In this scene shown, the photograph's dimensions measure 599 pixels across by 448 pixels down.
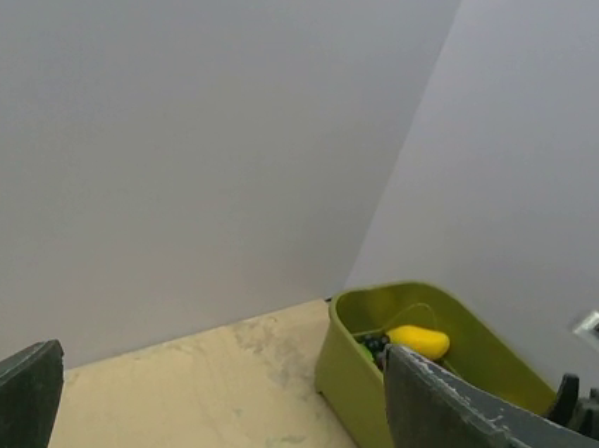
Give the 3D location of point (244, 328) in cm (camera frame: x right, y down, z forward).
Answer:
(-10.3, 19.7, 101.3)

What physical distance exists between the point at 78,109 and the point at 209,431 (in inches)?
19.38

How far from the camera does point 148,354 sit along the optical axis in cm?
88.6

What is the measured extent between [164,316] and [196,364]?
0.322 feet

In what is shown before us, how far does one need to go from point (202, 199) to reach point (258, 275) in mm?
239

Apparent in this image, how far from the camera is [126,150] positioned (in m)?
0.670

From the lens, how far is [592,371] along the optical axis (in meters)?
0.841

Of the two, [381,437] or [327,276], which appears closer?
[381,437]

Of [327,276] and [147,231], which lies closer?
[147,231]

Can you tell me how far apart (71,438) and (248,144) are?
48.2cm

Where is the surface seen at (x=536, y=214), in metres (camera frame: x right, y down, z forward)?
(0.362, -0.012, 0.879)

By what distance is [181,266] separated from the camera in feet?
2.775

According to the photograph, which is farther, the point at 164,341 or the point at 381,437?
the point at 164,341

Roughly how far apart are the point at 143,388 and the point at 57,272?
24.1cm

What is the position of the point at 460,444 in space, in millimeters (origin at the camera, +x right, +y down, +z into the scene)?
(27, 38, 94)

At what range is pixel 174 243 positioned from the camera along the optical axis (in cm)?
80.9

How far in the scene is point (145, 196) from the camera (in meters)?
0.729

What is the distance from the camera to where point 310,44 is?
2.515ft

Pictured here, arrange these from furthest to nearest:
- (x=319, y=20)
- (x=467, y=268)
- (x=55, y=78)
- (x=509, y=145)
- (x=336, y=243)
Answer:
(x=336, y=243), (x=467, y=268), (x=509, y=145), (x=319, y=20), (x=55, y=78)

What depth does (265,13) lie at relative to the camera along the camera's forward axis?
0.692 metres

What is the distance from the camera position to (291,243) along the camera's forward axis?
99.3 centimetres

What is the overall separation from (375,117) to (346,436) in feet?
1.716

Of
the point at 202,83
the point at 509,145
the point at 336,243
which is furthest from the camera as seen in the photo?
the point at 336,243
